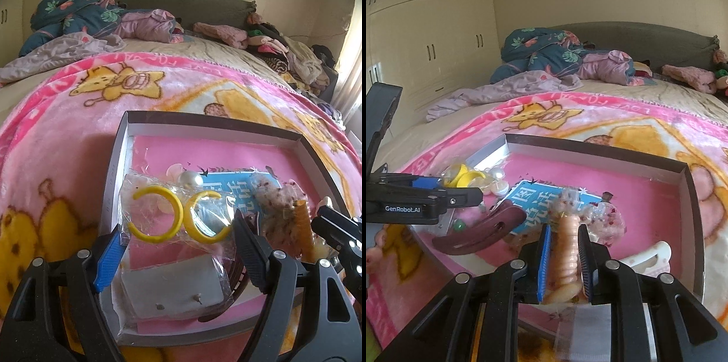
Which of the surface at 689,116 and the box at pixel 594,156 is at the greater distance from the camera? Tell me briefly.

The surface at 689,116 is further.

Find the depth of the bed at pixel 623,89. Tell me briefly.

Somewhere near 80.5 centimetres.

Which is closer to the camera if you compare the surface at 711,120 and the surface at 643,158? Tell me briefly.

The surface at 643,158 sits closer.

